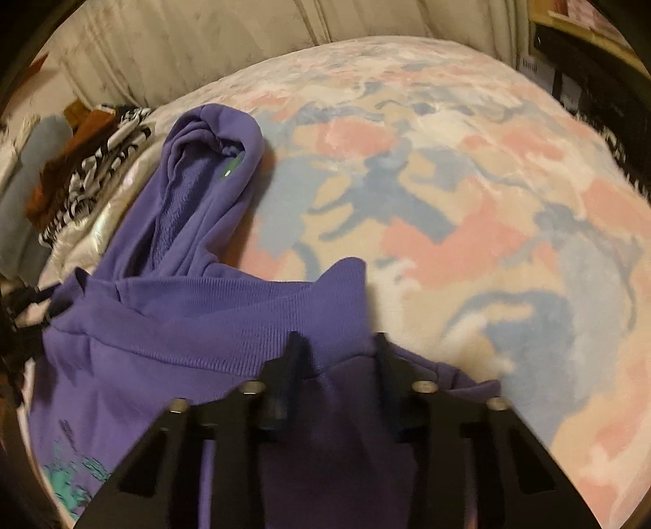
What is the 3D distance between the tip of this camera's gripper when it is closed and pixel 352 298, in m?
0.029

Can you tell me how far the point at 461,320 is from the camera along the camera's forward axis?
0.436 feet

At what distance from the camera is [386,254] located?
0.165 m

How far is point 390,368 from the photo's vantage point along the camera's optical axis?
92 mm

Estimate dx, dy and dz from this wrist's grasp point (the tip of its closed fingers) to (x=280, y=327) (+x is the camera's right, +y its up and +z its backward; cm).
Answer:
(-3.3, 0.9, -1.3)

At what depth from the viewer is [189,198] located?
0.223 meters

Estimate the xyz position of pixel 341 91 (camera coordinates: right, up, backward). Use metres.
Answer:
(0.008, 0.302, -0.326)

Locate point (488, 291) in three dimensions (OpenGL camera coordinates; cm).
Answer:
(9.4, -0.8, -13.5)

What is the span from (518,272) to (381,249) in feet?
0.318

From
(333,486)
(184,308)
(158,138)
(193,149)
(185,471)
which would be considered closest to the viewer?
(185,471)

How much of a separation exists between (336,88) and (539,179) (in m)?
0.346

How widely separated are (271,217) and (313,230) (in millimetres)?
44

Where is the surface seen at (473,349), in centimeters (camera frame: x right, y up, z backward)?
(7.6, -3.9, -12.1)

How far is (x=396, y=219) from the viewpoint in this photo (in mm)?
178

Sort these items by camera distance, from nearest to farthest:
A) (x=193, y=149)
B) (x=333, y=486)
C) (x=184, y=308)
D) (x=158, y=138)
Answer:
(x=333, y=486)
(x=184, y=308)
(x=193, y=149)
(x=158, y=138)

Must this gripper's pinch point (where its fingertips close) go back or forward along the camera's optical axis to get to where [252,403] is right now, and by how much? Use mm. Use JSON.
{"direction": "back", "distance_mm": 57}

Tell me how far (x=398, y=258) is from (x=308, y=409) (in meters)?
0.107

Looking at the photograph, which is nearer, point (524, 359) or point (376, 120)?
point (524, 359)

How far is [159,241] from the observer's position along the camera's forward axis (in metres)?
0.205

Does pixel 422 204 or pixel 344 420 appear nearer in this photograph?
pixel 344 420

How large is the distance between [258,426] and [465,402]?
68mm

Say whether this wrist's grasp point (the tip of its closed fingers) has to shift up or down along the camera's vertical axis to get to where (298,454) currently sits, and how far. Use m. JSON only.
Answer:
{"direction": "down", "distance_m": 0.049}

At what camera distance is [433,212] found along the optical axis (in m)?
0.174

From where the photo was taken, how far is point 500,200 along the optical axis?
166 mm

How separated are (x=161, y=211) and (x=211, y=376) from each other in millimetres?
191

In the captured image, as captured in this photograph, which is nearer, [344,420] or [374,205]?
[344,420]

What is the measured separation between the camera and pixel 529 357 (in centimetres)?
10.8
